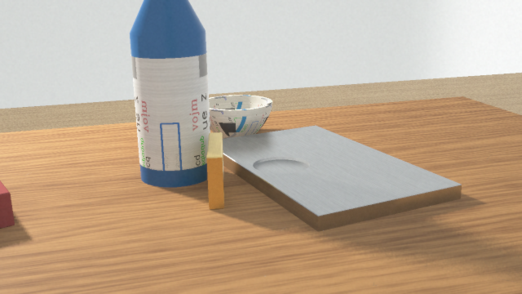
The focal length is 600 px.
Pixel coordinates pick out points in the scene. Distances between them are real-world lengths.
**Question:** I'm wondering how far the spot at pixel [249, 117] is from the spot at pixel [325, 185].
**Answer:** Around 18.2 cm.

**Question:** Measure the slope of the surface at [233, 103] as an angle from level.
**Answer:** Around 74 deg.

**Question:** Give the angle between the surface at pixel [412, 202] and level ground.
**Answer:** Around 90 deg.

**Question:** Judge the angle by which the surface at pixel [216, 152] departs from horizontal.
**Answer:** Around 1 deg.

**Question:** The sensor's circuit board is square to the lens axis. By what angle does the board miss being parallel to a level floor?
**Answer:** Around 74 deg.

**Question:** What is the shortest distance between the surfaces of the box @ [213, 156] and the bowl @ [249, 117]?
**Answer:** Around 10.8 cm.

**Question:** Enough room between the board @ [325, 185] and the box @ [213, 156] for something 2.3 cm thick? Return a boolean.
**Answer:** False

